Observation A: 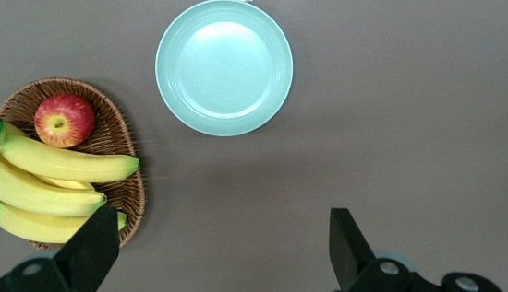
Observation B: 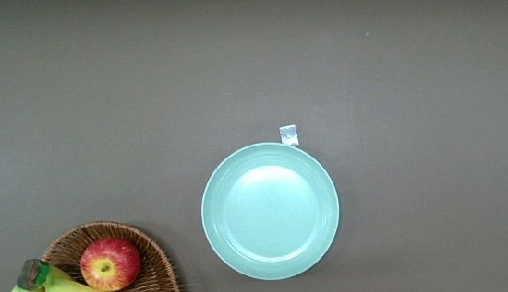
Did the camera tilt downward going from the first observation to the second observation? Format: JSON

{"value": "no"}

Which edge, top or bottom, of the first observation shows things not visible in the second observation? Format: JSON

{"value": "bottom"}

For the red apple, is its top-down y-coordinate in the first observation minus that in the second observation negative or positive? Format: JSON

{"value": "negative"}

